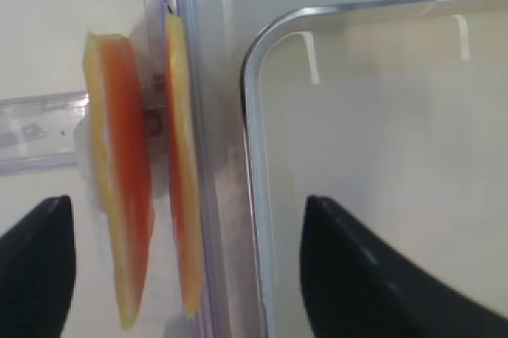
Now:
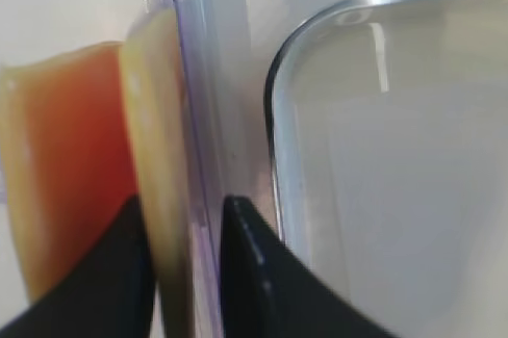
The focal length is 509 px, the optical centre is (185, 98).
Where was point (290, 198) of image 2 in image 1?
[253, 165]
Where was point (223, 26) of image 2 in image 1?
[205, 30]
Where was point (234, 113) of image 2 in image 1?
[212, 98]
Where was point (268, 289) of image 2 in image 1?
on the gripper
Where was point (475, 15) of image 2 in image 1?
[386, 26]
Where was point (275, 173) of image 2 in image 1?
[242, 145]
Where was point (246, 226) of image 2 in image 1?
on the gripper
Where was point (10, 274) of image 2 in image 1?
hidden
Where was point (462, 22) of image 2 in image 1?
[377, 32]
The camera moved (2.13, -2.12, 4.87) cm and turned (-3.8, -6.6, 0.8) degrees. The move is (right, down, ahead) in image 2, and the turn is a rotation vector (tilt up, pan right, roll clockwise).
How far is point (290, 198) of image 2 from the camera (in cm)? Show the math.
Match in image 1: (253, 165)
Lens distortion: small
Without the rotation = (253, 165) rotated by (3.8, 6.6, -0.8) degrees = (314, 131)
Shift in y = 131 − 198 = -67 px
Pixels from centre = 131 − 98 = 33 px
Depth = (focal length × move down − pixels from centre × move ahead) ÷ shift = (509 × (-2.12) − 33 × 4.87) ÷ (-67) = (-1079.08 − 160.71) ÷ (-67) = -1239.79 ÷ (-67) = 18.5 cm
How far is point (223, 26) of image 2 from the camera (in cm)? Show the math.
Match in image 1: (205, 30)
Lens distortion: small
Without the rotation = (205, 30) rotated by (3.8, 6.6, -0.8) degrees = (264, -6)
Shift in x = 264 − 223 = 41 px
Pixels from centre = 264 − 185 = 79 px
Depth = (focal length × move right − pixels from centre × move ahead) ÷ shift = (509 × 2.13 − 79 × 4.87) ÷ 41 = (1084.17 − 384.73) ÷ 41 = 699.44 ÷ 41 = 17.1 cm
